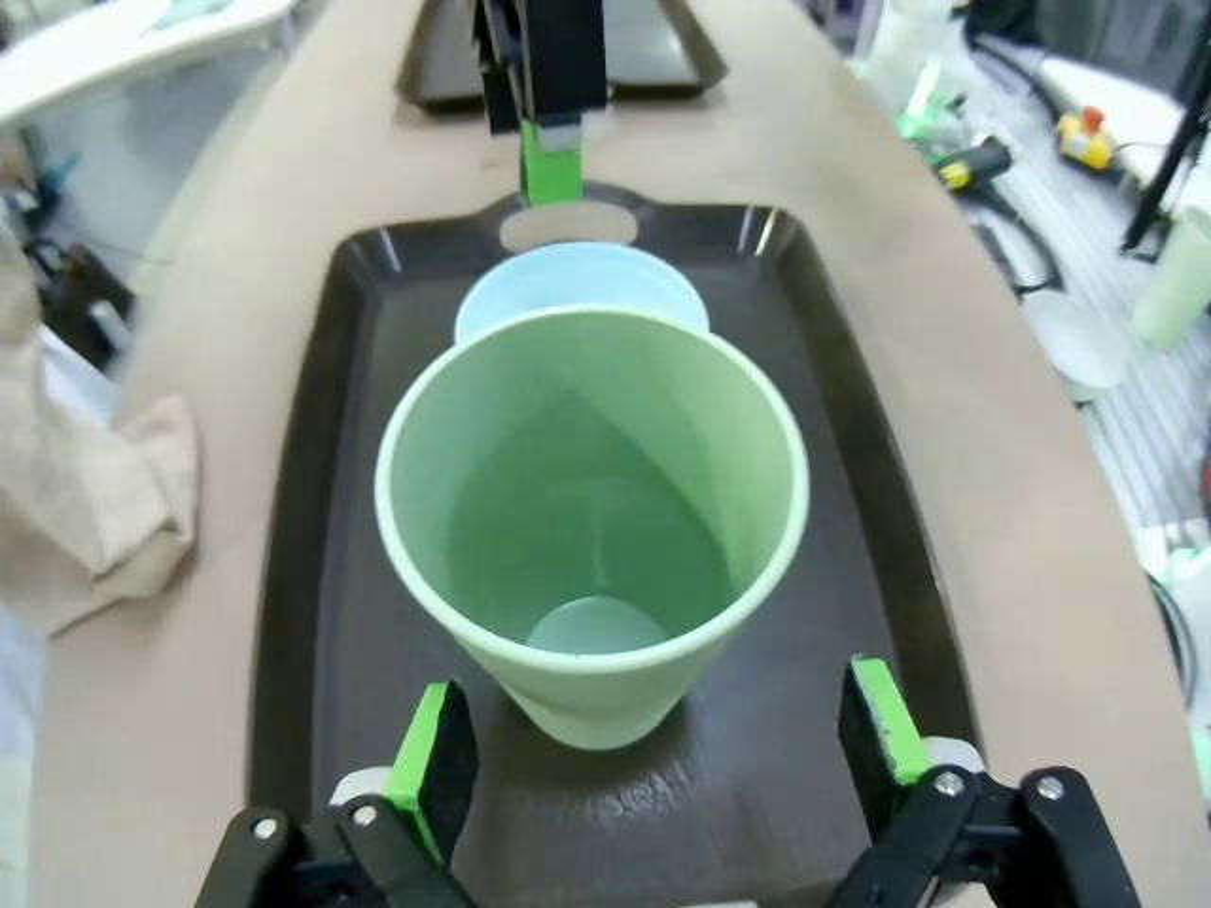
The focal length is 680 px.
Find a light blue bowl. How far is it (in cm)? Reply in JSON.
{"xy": [612, 275], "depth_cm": 32.1}
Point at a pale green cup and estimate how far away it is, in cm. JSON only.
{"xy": [591, 473], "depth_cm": 19.1}
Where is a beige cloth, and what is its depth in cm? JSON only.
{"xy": [99, 502], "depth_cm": 27.6}
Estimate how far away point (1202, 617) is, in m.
0.39
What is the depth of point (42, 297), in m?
1.36
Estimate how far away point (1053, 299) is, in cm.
55.0
